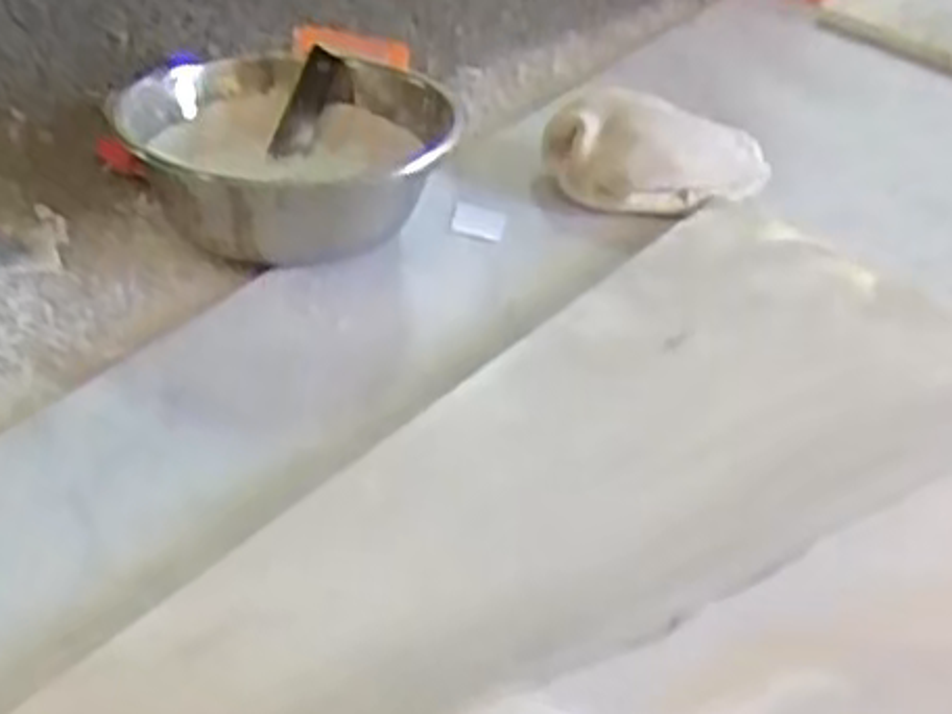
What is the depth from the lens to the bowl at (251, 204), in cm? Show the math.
Edges: (104, 116), (462, 118)
Actual size across the view ~ 16.3 cm
Size in the image = sqrt((462 - 104)**2 + (118 - 116)**2) = 358 px
Focal length ~ 1290 px
Depth = focal length * actual size / size in the image = 1290 * 16.3 / 358 = 58.7 cm
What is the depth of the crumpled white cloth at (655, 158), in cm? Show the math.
Edges: (542, 155), (770, 167)
Actual size across the view ~ 11.3 cm
Size in the image = sqrt((770 - 542)**2 + (167 - 155)**2) = 228 px
Depth = focal length * actual size / size in the image = 1290 * 11.3 / 228 = 63.9 cm
